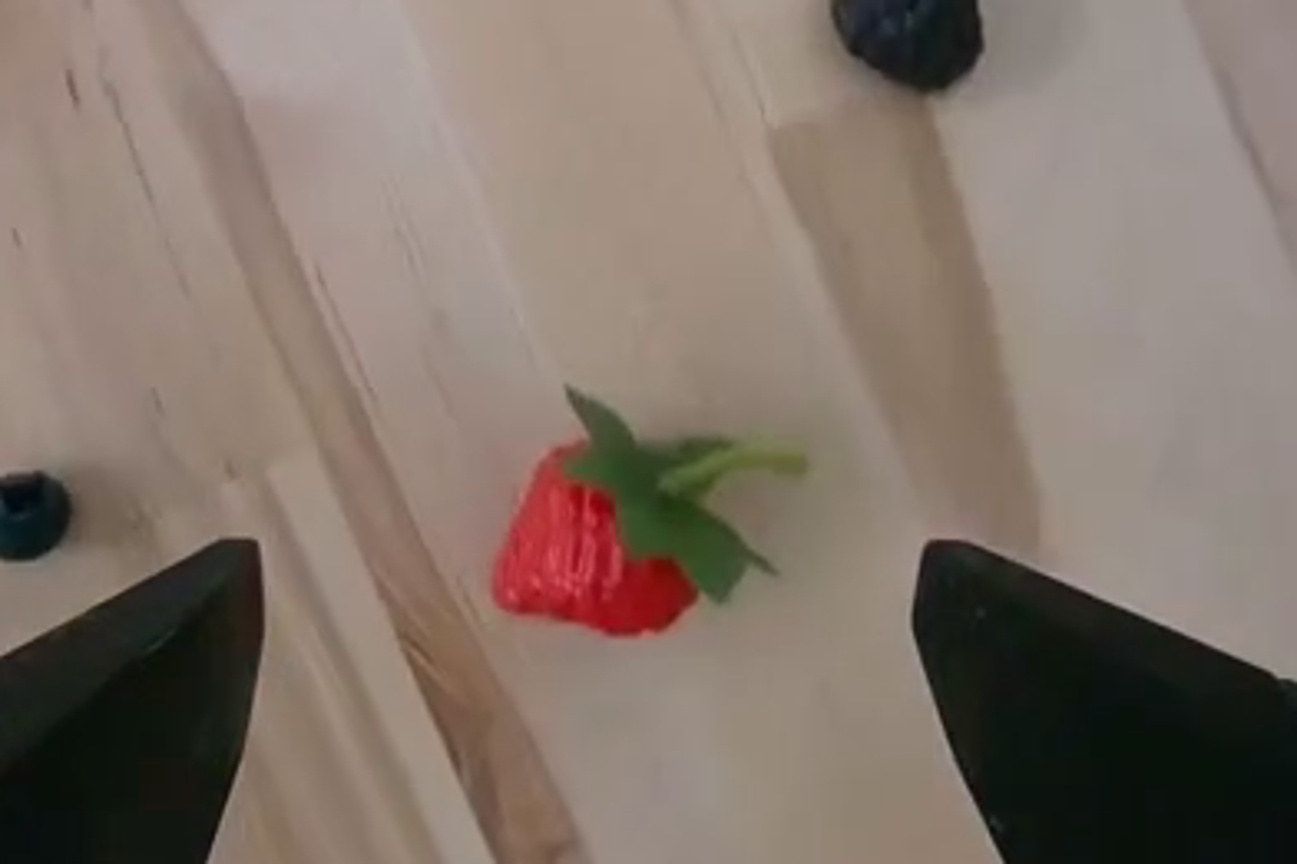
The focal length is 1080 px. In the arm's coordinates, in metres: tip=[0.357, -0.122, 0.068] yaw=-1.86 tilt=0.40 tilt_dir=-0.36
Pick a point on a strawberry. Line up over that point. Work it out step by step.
Strawberry: pixel (610, 534)
Going straight down, the gripper lands at: (574, 551)
Error right in the image ≈ 0.005 m
Error up in the image ≈ 0.003 m
Image right, in the arm's axes = (cos(yaw), sin(yaw)) = (cos(-1.86), sin(-1.86)) = (-0.285, -0.958)
Image up, in the arm's axes = (-sin(yaw), cos(yaw)) = (0.958, -0.285)
Move = error right × image right + error up × image up = 0.005 × (-0.285, -0.958) + 0.003 × (0.958, -0.285) = (0.001, -0.006) m
New position = tip + move = (0.357, -0.122) + (0.001, -0.006) = (0.358, -0.128) m
Distance to move = √(0.001² + (-0.006)²) = 0.006 m
Lined up to begin with (within 0.02 m)? 0.006 < 0.02, so yes
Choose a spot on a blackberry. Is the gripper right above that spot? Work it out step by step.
Blackberry: pixel (908, 11)
Going straight down, the gripper lands at: (574, 551)
Error right in the image ≈ 0.056 m
Error up in the image ≈ 0.088 m
Image right, in the arm's axes = (cos(yaw), sin(yaw)) = (cos(-1.86), sin(-1.86)) = (-0.285, -0.958)
Image up, in the arm's axes = (-sin(yaw), cos(yaw)) = (0.958, -0.285)
Move = error right × image right + error up × image up = 0.056 × (-0.285, -0.958) + 0.088 × (0.958, -0.285) = (0.068, -0.079) m
New position = tip + move = (0.357, -0.122) + (0.068, -0.079) = (0.425, -0.201) m
Distance to move = √(0.068² + (-0.079)²) = 0.104 m
Lined up (within 0.02 m)? 0.104 ≥ 0.02, so no
